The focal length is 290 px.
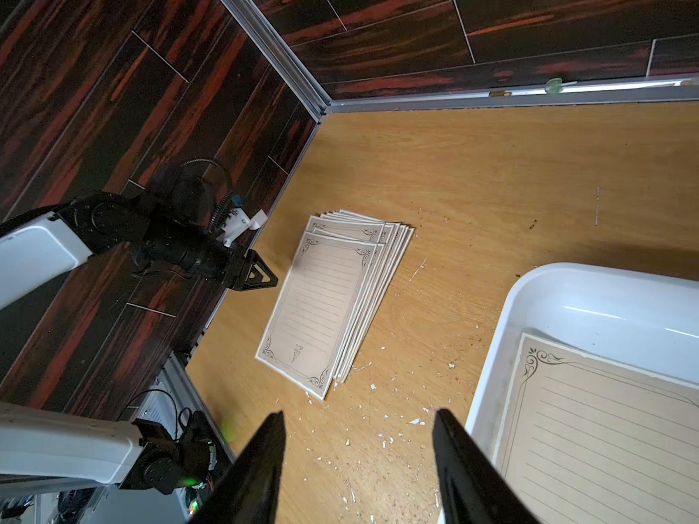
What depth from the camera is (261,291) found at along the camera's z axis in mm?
647

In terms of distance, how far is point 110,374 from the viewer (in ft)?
2.224

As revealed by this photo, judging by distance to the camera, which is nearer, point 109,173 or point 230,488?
point 230,488

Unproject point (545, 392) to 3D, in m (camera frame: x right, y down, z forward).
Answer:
(0.207, 0.129, 0.311)

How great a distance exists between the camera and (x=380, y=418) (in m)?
0.402

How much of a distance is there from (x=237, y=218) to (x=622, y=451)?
53.6 centimetres

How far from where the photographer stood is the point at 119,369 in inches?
27.02

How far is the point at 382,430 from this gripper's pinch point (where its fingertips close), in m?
0.342

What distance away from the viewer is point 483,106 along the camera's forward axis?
50.0cm

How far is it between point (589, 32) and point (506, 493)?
51.5 centimetres

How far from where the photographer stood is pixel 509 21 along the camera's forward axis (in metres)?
0.400

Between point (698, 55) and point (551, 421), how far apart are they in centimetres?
42.2

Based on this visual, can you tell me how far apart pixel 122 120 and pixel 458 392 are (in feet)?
2.375

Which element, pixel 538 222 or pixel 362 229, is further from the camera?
pixel 362 229

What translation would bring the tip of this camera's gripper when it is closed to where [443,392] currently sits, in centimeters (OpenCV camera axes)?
(11.7, 10.3, 27.4)

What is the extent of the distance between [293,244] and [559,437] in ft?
1.718

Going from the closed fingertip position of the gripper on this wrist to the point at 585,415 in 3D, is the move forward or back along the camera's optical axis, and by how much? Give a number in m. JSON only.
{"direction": "forward", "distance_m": 0.192}

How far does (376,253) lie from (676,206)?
0.362 metres

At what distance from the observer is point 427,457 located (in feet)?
1.158

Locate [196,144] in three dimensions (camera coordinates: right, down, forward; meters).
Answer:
(-0.345, -0.247, 0.659)

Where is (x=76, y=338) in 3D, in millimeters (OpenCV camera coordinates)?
(-568, 149, 614)

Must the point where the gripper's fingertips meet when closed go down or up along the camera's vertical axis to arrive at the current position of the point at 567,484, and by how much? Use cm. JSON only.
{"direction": "down", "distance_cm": 14.6}

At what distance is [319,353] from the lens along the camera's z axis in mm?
497

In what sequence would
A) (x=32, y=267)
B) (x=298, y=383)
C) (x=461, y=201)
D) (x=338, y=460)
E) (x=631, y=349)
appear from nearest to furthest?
1. (x=631, y=349)
2. (x=32, y=267)
3. (x=338, y=460)
4. (x=461, y=201)
5. (x=298, y=383)

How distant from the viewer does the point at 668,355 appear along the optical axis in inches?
10.64

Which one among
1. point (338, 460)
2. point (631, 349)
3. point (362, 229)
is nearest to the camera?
point (631, 349)

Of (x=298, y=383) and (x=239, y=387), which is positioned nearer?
(x=298, y=383)
